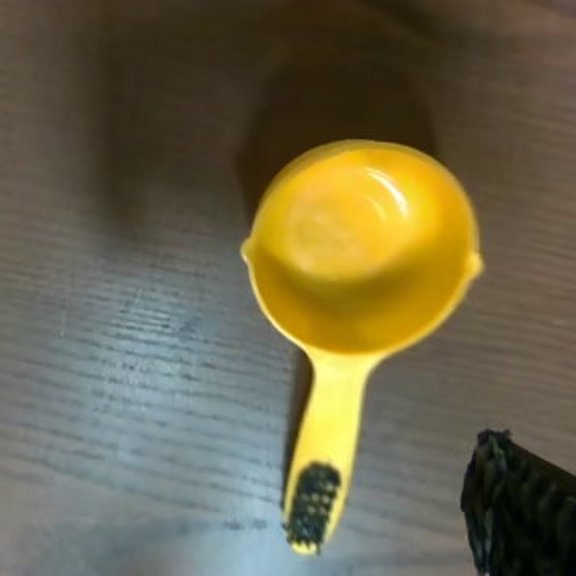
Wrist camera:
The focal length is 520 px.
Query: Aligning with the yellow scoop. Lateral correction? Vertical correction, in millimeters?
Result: right 46 mm and up 6 mm
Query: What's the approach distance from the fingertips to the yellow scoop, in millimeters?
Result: approx. 89 mm
